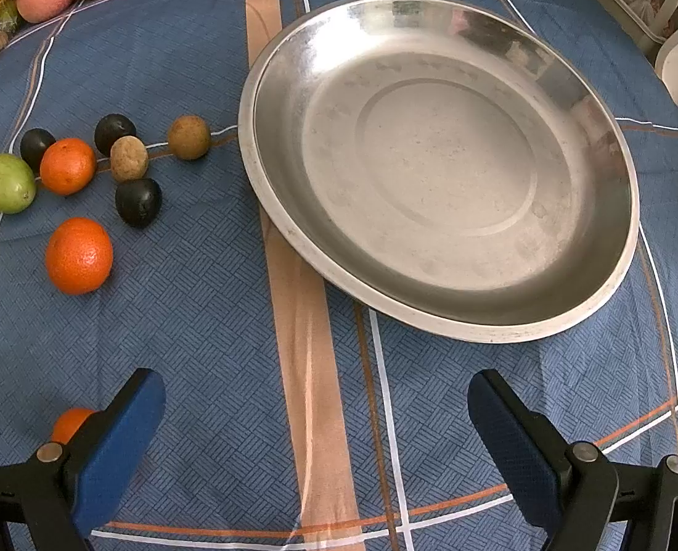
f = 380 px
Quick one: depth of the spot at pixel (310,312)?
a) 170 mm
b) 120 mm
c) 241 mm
a
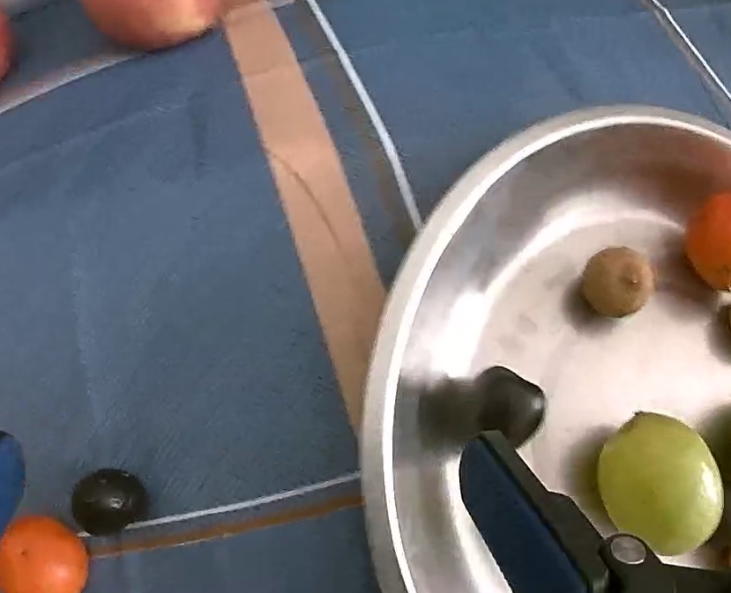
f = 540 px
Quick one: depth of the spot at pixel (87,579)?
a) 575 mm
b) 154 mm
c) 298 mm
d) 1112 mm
b
